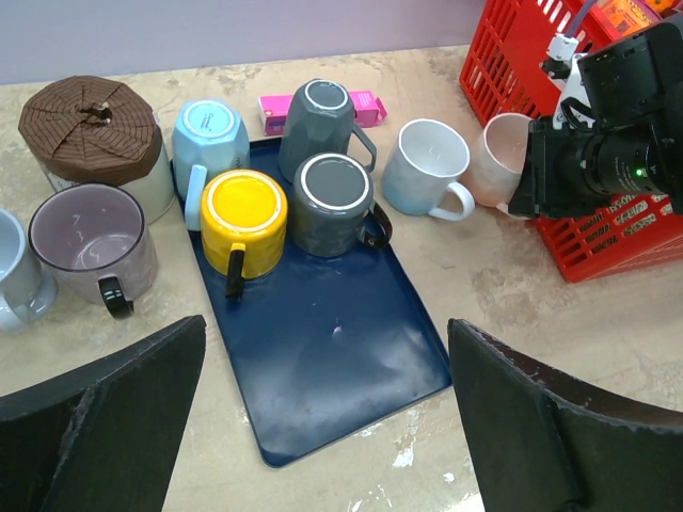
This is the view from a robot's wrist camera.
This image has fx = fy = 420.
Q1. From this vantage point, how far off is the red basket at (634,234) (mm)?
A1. 427 millimeters

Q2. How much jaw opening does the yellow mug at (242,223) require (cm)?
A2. 7.9 centimeters

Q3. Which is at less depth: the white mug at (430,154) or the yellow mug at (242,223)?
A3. The yellow mug

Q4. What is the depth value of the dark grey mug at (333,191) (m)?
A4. 0.421 meters

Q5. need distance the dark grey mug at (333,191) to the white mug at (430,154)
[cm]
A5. 17.5 centimeters

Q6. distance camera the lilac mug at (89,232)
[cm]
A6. 40.1 centimeters

